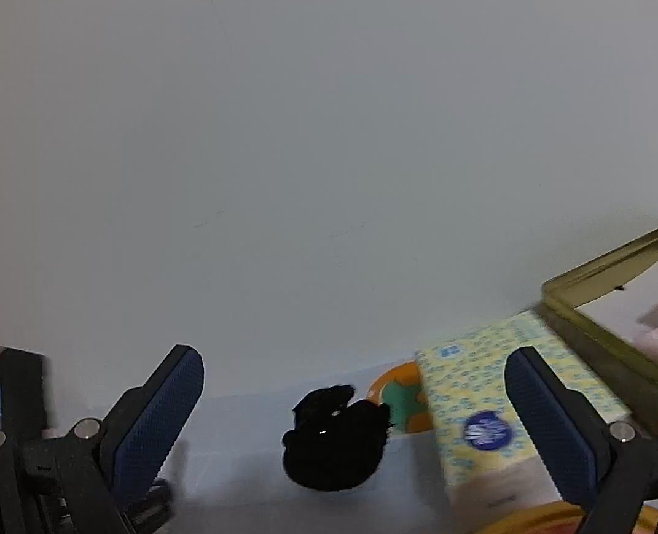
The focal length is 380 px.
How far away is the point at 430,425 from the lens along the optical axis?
0.24m

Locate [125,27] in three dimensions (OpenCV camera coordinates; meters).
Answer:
(-0.219, -0.243, 0.294)

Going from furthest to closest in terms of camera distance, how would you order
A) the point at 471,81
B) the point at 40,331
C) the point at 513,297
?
1. the point at 40,331
2. the point at 513,297
3. the point at 471,81

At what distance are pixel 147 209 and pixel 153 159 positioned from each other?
0.05 meters

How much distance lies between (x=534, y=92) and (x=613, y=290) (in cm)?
20.3

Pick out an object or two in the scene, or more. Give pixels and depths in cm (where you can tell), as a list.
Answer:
- gold tin (656, 384): 13.9 cm
- white wall (349, 65): 29.4 cm
- yellow-and-blue tissue pack (502, 409)

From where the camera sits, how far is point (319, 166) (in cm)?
32.6

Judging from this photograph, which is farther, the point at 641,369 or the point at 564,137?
the point at 564,137

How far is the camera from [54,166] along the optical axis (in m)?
0.36

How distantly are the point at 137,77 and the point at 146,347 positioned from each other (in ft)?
1.01

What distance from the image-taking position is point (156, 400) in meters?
0.08

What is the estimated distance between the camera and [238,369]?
0.41 m

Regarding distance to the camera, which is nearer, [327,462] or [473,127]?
[327,462]

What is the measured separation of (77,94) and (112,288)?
0.753 ft

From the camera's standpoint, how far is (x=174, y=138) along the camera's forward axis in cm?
33.2

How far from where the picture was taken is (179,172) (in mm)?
343

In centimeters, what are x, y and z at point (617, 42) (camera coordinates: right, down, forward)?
(28.8, -21.9, 24.5)

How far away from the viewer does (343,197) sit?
33.3 centimetres
